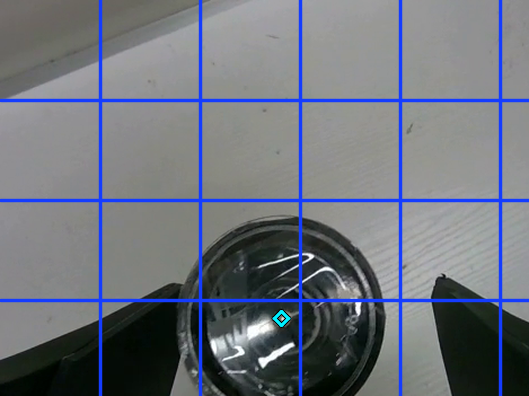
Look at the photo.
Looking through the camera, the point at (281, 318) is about 13.0 centimeters away.
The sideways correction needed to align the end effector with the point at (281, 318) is 0.8 centimeters to the left.
